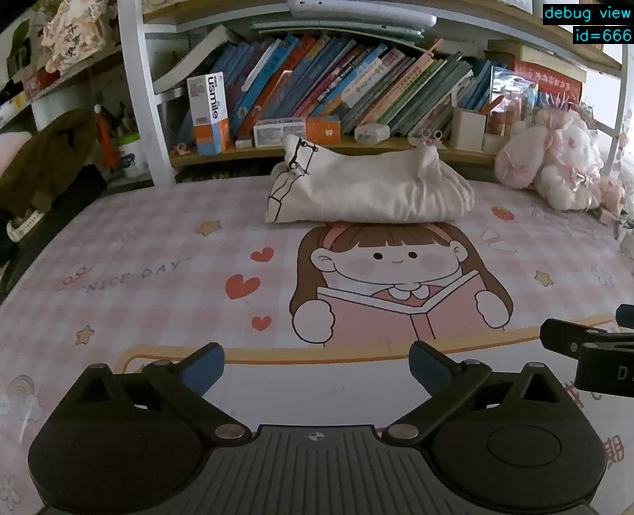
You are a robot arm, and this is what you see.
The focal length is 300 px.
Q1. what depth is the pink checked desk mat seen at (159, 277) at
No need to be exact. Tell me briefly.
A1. About 29 centimeters from the camera.

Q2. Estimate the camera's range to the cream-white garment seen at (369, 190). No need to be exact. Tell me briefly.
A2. Depth: 32 centimeters.

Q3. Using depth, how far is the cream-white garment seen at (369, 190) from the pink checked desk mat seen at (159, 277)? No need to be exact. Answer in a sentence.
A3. I get 25 centimeters.

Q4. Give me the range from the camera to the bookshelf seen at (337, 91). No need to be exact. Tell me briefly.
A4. 44 centimeters.

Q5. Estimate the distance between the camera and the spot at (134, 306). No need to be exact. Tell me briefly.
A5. Estimated at 25 centimeters.

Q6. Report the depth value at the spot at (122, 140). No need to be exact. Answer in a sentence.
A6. The camera is 47 centimeters from the spot at (122, 140).

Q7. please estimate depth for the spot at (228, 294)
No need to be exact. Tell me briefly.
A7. Close to 26 centimeters.

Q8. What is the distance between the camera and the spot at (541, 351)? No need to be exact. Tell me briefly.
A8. Looks like 19 centimeters.

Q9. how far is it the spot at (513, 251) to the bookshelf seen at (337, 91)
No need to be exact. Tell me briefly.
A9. Roughly 38 centimeters in a straight line.

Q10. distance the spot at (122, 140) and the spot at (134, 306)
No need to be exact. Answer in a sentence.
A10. I'd say 44 centimeters.

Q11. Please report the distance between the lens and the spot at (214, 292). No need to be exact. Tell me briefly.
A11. 27 centimeters.

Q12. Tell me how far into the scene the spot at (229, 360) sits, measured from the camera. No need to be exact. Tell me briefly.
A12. Approximately 21 centimeters.

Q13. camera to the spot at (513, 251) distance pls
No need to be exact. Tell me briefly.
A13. 29 centimeters, roughly.

